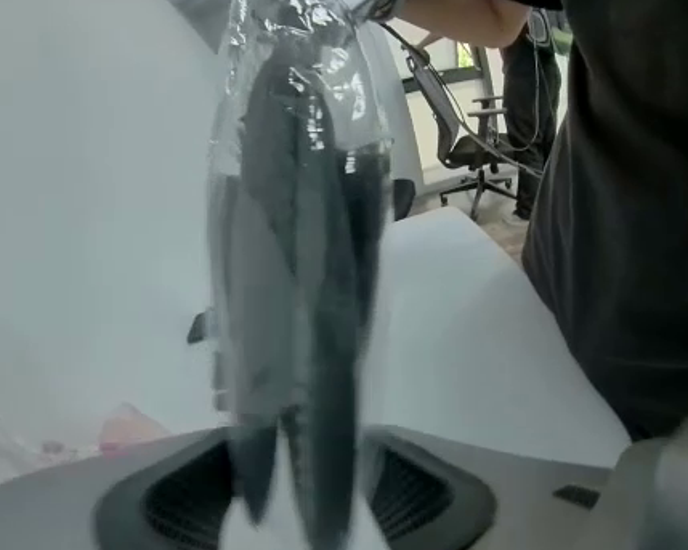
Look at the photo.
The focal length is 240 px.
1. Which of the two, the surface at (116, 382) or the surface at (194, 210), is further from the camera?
The surface at (194, 210).
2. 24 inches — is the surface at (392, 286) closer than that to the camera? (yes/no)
Yes.
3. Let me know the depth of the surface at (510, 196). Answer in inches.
71.4 inches.
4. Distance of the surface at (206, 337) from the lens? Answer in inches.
16.6 inches.
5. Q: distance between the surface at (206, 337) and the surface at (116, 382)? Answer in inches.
7.8 inches.
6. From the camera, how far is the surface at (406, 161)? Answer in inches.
82.2 inches.
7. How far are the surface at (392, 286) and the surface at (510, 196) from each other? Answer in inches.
79.8 inches.
